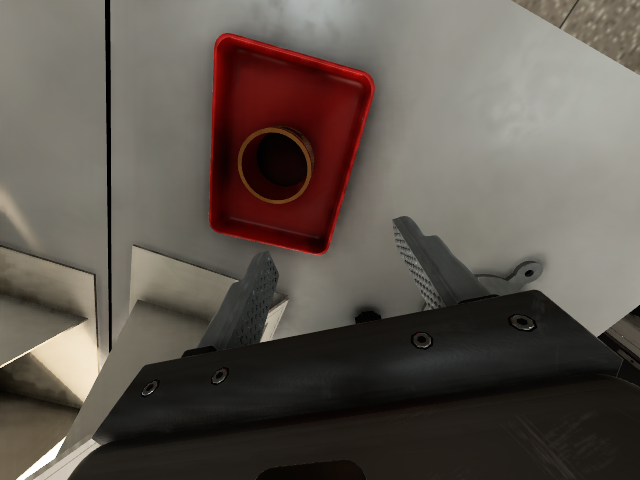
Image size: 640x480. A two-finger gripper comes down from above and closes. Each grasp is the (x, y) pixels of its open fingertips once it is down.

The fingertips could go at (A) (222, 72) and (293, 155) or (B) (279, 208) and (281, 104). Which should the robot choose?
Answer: B

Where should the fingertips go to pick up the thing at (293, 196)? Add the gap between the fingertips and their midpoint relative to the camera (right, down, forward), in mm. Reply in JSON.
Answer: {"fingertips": [[247, 124], [311, 195]], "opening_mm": 80, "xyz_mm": [-34, -70, 218]}

